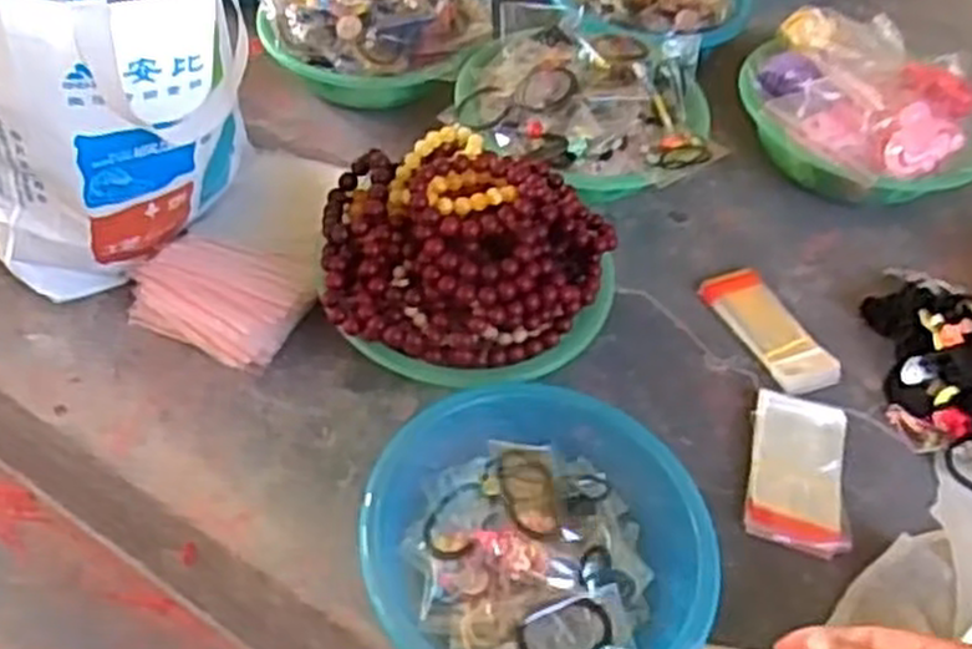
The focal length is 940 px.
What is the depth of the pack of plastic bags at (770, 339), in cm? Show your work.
Edge pixels: (719, 274), (824, 389)
Actual size ~ 13.3 cm
Apparent size = sqrt((824 - 719)**2 + (389 - 274)**2) = 156 px
Distance = focal length * actual size / apparent size = 940 * 13.3 / 156 = 80.1 cm
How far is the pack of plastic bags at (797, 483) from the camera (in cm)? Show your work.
Edge pixels: (798, 398), (798, 550)
Actual size ~ 11.4 cm
Apparent size = 550 - 398 = 152 px
Distance = focal length * actual size / apparent size = 940 * 11.4 / 152 = 70.5 cm
